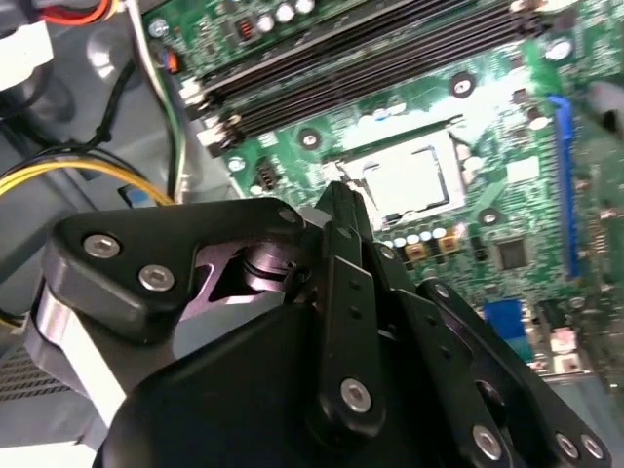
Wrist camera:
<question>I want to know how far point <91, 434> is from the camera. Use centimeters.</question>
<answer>Point <91, 434> has a depth from the camera of 11.4 cm.</answer>
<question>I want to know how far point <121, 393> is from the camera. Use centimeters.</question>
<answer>Point <121, 393> has a depth from the camera of 6.5 cm.</answer>
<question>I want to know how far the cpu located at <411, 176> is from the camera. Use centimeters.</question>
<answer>The cpu located at <411, 176> has a depth from the camera of 19.6 cm.</answer>
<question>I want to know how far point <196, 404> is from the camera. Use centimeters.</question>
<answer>Point <196, 404> has a depth from the camera of 5.8 cm.</answer>
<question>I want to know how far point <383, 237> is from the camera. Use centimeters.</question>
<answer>Point <383, 237> has a depth from the camera of 22.1 cm.</answer>
